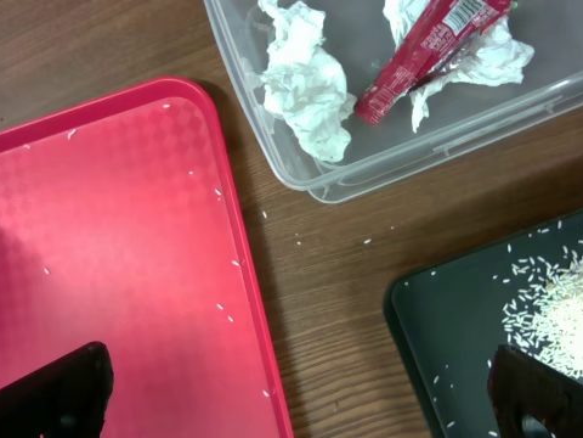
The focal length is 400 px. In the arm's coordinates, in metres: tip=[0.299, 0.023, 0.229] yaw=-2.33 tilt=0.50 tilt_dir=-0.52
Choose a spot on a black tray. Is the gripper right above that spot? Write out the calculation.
Black tray: at (445, 315)
Spot straight below the gripper: (339, 276)
Error right in the picture ≈ 0.085 m
Error up in the picture ≈ -0.030 m
Picture right, in the arm's axes = (cos(yaw), sin(yaw)) = (cos(-2.33), sin(-2.33)) = (-0.688, -0.725)
Picture up, in the arm's axes = (-sin(yaw), cos(yaw)) = (0.725, -0.688)
Move = error right × picture right + error up × picture up = 0.085 × (-0.688, -0.725) + (-0.030) × (0.725, -0.688) = (-0.080, -0.041) m
Goal = tip + move = (0.299, 0.023) + (-0.080, -0.041) = (0.219, -0.018) m
Length of the move = √((-0.080)² + (-0.041)²) = 0.090 m
Lined up (within 0.02 m)? 0.090 ≥ 0.02, so no
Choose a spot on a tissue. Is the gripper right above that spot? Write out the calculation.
Tissue: at (307, 101)
Spot straight below the gripper: (339, 276)
Error right in the picture ≈ -0.021 m
Error up in the picture ≈ 0.134 m
Picture right, in the arm's axes = (cos(yaw), sin(yaw)) = (cos(-2.33), sin(-2.33)) = (-0.688, -0.725)
Picture up, in the arm's axes = (-sin(yaw), cos(yaw)) = (0.725, -0.688)
Move = error right × picture right + error up × picture up = -0.021 × (-0.688, -0.725) + 0.134 × (0.725, -0.688) = (0.112, -0.077) m
Goal = tip + move = (0.299, 0.023) + (0.112, -0.077) = (0.411, -0.054) m
Length of the move = √(0.112² + (-0.077)²) = 0.136 m
Lined up (within 0.02 m)? 0.136 ≥ 0.02, so no
